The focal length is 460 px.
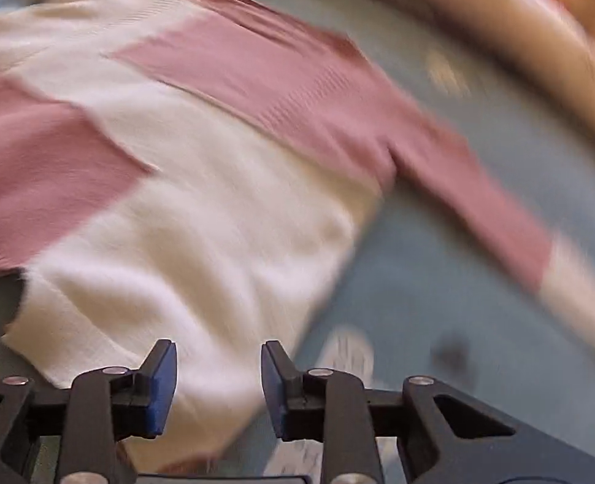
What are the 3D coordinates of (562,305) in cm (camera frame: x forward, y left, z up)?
(39.0, -26.2, -5.9)

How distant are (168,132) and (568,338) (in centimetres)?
39.6

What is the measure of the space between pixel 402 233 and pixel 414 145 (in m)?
0.13

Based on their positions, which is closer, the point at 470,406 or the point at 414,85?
the point at 470,406

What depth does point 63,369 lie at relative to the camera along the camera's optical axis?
0.638ft

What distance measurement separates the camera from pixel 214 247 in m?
0.28

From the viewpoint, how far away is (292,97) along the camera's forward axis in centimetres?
42.8

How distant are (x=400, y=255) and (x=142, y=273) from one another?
0.19 m

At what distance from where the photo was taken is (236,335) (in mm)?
246

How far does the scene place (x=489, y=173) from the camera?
503mm

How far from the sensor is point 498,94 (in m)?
0.73

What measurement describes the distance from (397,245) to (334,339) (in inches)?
4.23

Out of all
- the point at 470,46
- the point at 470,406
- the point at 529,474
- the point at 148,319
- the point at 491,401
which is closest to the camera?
the point at 529,474

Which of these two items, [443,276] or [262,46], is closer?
[443,276]

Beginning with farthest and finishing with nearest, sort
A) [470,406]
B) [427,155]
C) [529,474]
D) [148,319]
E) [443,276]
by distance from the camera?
[427,155] > [443,276] > [148,319] > [470,406] > [529,474]

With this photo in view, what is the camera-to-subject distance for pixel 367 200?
0.35 metres

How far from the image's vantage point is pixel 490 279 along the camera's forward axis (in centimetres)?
37.3

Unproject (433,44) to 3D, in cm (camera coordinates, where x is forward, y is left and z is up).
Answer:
(77.3, -26.5, 36.3)

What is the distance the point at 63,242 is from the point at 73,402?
0.624ft

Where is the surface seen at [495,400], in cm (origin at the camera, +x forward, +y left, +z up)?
(29.0, -14.5, -11.0)

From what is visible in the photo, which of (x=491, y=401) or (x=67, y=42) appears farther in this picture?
(x=67, y=42)

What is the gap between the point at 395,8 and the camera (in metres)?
0.86

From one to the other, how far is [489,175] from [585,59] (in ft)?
2.04
